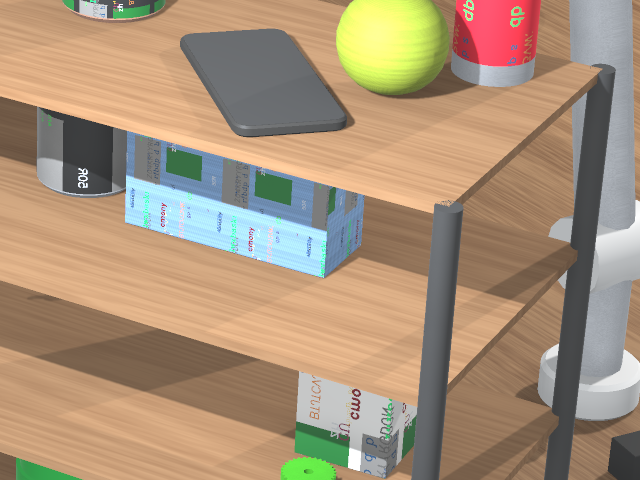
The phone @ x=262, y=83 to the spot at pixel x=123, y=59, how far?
0.11 meters
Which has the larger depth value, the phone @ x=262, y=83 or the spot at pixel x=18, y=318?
the spot at pixel x=18, y=318
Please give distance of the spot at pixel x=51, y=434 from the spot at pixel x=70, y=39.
0.29 meters
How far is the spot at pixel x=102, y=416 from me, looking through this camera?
1.88 meters
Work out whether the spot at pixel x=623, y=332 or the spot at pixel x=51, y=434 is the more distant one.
the spot at pixel x=623, y=332
